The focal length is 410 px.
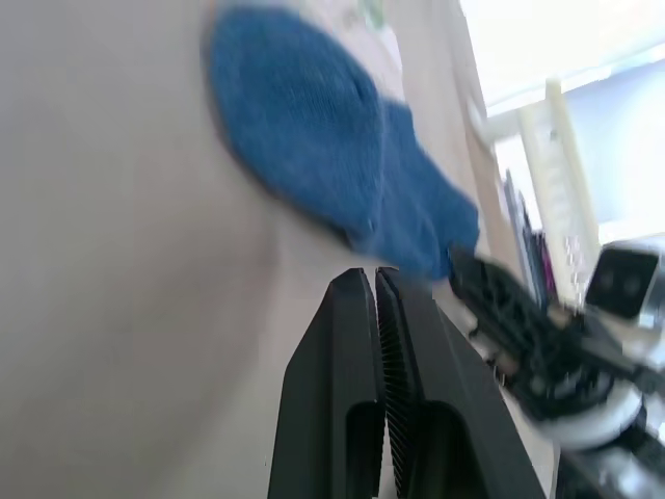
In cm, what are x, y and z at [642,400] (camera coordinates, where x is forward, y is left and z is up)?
(19.4, -15.0, -7.3)

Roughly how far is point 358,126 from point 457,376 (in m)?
0.108

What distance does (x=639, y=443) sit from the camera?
0.202 metres

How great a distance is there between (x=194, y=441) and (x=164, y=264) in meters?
0.040

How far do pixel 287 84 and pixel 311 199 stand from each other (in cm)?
3.6

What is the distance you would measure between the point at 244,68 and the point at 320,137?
32 mm

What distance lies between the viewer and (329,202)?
13.4 cm

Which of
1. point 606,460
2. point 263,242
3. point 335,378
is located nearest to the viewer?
point 335,378

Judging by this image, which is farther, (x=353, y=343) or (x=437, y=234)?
(x=437, y=234)

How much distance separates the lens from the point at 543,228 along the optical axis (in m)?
0.458

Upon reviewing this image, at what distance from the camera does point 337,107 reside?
5.54 inches

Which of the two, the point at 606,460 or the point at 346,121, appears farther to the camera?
the point at 606,460

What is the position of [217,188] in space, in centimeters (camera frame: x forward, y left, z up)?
(11.2, 3.2, 1.7)

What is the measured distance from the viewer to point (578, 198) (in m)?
0.424

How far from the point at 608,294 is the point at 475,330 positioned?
6.9 cm

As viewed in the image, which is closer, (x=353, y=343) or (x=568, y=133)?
(x=353, y=343)

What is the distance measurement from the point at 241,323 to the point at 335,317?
0.137 feet

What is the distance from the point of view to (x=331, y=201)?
13.5 cm

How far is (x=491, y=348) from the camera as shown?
22.4 cm

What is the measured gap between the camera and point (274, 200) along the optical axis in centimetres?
13.3

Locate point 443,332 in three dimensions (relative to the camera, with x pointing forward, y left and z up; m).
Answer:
(0.070, -0.019, -0.014)

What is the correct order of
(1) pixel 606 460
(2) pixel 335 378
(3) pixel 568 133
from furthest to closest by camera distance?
(3) pixel 568 133 → (1) pixel 606 460 → (2) pixel 335 378

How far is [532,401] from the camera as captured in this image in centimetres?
20.5
